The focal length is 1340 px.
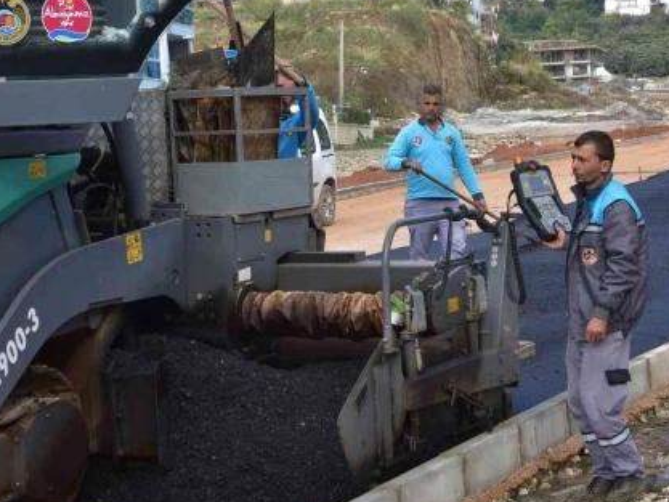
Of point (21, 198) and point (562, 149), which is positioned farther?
point (562, 149)

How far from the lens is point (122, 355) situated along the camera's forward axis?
6.42m

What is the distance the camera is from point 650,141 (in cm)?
4366

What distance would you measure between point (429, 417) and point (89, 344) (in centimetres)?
174

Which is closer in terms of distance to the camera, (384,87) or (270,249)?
(270,249)

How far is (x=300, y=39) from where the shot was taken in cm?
5767

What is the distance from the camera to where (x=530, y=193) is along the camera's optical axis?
6.74 metres

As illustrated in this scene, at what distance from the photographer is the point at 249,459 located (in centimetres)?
651

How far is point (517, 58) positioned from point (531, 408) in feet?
241

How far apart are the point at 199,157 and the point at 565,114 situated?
56977 mm

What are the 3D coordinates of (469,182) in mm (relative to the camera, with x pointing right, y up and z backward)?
(924, 473, -9192)

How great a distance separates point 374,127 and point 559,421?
36.9 meters

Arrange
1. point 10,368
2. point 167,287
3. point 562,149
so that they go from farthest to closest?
point 562,149 → point 167,287 → point 10,368

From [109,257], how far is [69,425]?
2.58ft

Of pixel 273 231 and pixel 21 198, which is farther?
pixel 273 231

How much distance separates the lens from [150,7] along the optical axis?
19.9ft

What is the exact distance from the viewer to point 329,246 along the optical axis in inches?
665

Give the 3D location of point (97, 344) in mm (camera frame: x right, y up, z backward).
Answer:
(-1112, -436, -6327)

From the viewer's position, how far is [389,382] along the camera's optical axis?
250 inches

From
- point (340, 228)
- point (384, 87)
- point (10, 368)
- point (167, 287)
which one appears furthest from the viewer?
point (384, 87)

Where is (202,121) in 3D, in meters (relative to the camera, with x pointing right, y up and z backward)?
(-0.69, 0.68, -7.02)

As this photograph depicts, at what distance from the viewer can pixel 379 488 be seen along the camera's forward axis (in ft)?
19.7

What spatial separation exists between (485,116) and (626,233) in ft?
186
